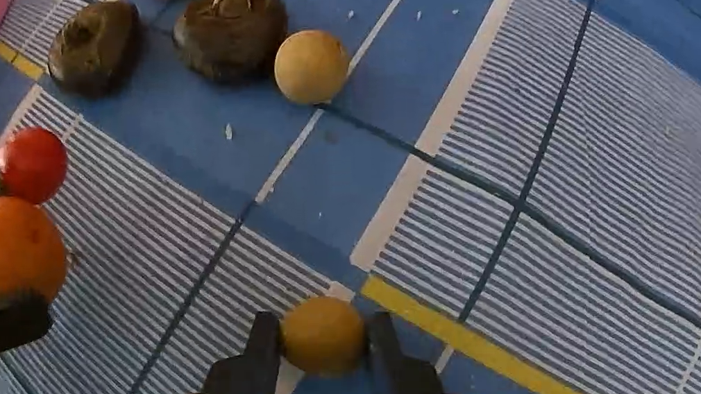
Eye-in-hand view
Hey, can you tell me if the pale beige ball-shaped fruit at (311, 66) is wider than 0.06 metres? Write 1 for yes and 0 for no.
0
In this wrist photo, which way must the dark brown wrinkled fruit at (230, 32) be shifted sideways to sit at the horizontal centre?
Right
Toward the small round yellow fruit at (324, 335), does the dark brown wrinkled fruit at (230, 32) need to move up or down in the image?
Down
What 3D move in camera directions (left/right, up/down, forward/back) takes the pale beige ball-shaped fruit at (311, 66) to the position of the small round yellow fruit at (324, 335)?
Right by 0.004 metres, down by 0.080 metres, back by 0.027 metres
